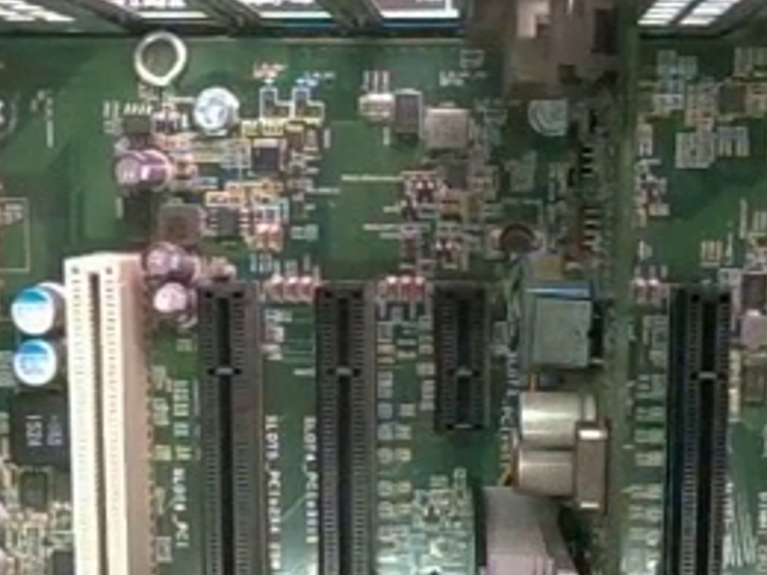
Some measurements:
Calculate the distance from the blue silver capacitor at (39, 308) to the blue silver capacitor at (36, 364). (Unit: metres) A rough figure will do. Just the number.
0.01

